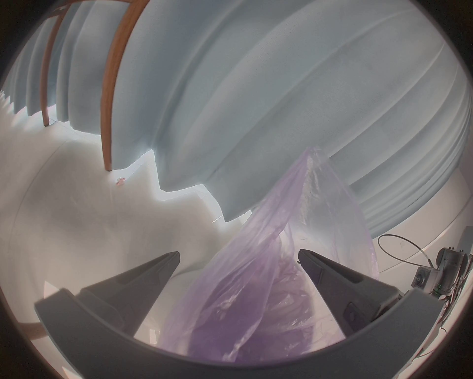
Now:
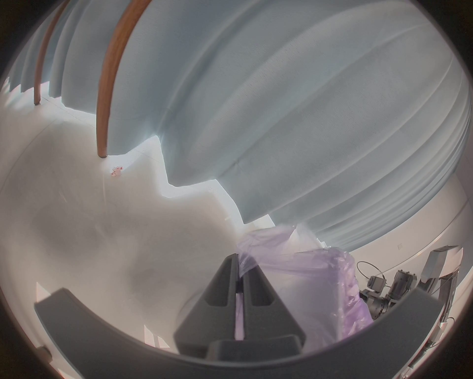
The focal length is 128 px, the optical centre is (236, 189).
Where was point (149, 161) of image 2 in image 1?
[146, 171]
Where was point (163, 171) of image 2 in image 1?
[158, 179]
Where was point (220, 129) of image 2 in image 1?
[192, 147]
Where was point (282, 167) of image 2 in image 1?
[251, 173]
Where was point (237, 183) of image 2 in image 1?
[218, 187]
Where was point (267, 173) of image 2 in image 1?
[240, 178]
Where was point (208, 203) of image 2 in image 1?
[196, 204]
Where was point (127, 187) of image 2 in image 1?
[129, 193]
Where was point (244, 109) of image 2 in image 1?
[208, 130]
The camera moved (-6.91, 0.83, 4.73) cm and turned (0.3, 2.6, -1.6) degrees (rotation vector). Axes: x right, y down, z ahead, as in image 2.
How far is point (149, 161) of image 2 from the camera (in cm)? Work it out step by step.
Same point in image 1: (146, 171)
Lens distortion: too large to triangulate
Depth ≈ 27.2 cm
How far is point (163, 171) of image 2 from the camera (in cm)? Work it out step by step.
Same point in image 1: (158, 179)
Lens distortion: too large to triangulate
Depth ≈ 28.9 cm
